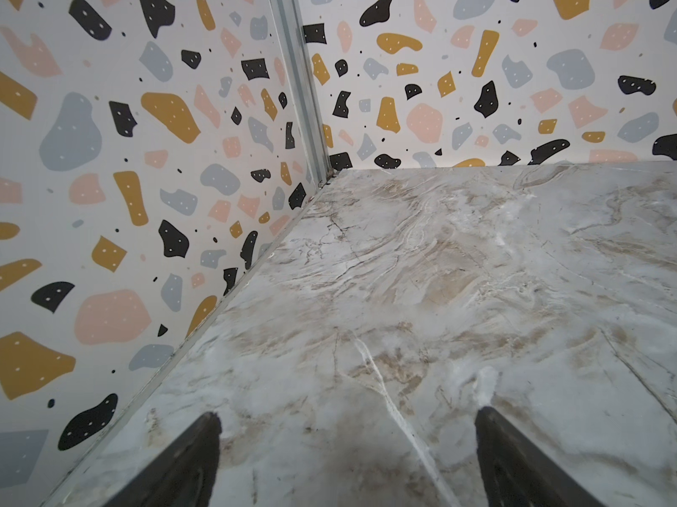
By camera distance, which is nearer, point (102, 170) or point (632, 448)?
point (632, 448)

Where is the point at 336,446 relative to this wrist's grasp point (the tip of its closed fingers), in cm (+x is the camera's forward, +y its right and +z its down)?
(8.5, -0.3, 6.1)

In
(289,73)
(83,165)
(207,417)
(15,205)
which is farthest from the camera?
(289,73)

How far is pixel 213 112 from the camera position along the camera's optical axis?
1.208 ft

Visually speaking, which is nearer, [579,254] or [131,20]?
[579,254]

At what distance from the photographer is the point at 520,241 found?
0.955 feet

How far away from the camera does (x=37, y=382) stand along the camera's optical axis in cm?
23.4

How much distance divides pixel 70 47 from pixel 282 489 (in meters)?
0.357

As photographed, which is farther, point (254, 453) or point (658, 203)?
point (658, 203)

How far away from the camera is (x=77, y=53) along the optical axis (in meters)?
0.252

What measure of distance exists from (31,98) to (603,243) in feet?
1.636

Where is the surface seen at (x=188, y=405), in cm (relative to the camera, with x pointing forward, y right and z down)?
(22.3, -11.8, 11.3)

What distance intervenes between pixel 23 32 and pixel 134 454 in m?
0.302

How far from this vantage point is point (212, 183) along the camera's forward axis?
0.372 meters

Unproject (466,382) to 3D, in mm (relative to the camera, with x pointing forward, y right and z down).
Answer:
(190, 88, 84)

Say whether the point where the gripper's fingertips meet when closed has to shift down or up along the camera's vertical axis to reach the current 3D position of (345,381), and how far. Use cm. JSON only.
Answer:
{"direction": "down", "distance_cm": 3.5}

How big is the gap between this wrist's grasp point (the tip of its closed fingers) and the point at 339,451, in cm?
10.2

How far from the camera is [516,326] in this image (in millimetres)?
215

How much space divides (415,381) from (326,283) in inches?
5.28

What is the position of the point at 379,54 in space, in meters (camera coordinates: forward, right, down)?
(0.448, 0.063, -0.284)

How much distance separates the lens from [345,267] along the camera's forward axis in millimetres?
316

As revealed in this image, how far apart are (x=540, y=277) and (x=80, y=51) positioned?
43.7cm

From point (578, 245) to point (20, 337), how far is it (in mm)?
488

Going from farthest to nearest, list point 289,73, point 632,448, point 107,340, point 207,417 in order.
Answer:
point 289,73 → point 107,340 → point 632,448 → point 207,417

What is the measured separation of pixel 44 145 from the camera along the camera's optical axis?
235 millimetres

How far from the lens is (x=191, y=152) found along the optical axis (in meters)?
0.346

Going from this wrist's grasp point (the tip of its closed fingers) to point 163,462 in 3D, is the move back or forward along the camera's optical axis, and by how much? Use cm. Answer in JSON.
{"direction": "back", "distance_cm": 2.1}
